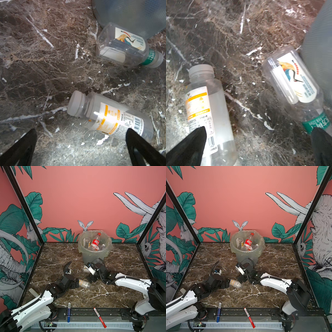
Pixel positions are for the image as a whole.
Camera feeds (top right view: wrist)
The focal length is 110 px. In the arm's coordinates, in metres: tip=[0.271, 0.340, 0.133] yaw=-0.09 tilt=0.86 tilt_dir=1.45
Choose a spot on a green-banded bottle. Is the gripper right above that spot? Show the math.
Green-banded bottle: at (294, 81)
Going straight down, the gripper lands at: (253, 125)
Offset right in the image ≈ 0.060 m
Offset up in the image ≈ 0.061 m
Image right, in the arm's axes = (cos(yaw), sin(yaw)) = (cos(-0.09), sin(-0.09)) = (0.996, -0.090)
Image up, in the arm's axes = (-sin(yaw), cos(yaw)) = (0.090, 0.996)
Move = offset right × image right + offset up × image up = 0.060 × (0.996, -0.090) + 0.061 × (0.090, 0.996) = (0.065, 0.055) m
Goal = tip + move = (0.271, 0.340) + (0.065, 0.055) = (0.336, 0.395) m
Distance to move = √(0.065² + 0.055²) = 0.085 m
Lined up (within 0.02 m)? 0.085 ≥ 0.02, so no
